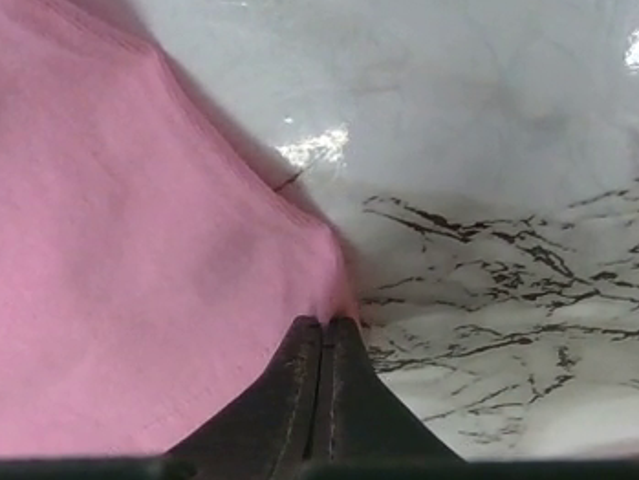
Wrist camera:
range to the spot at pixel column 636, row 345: 14.0cm.
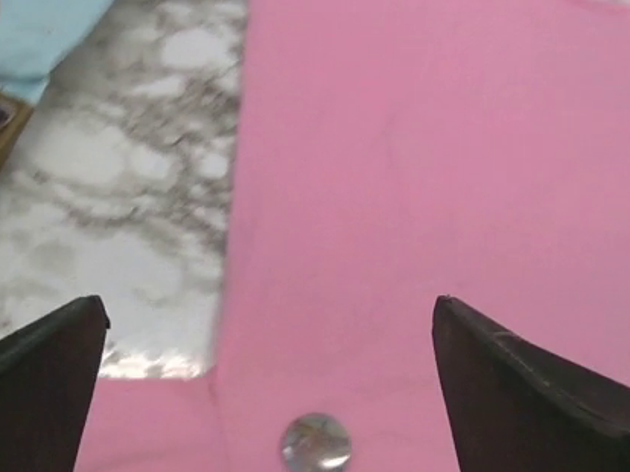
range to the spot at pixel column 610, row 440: 6.9cm.
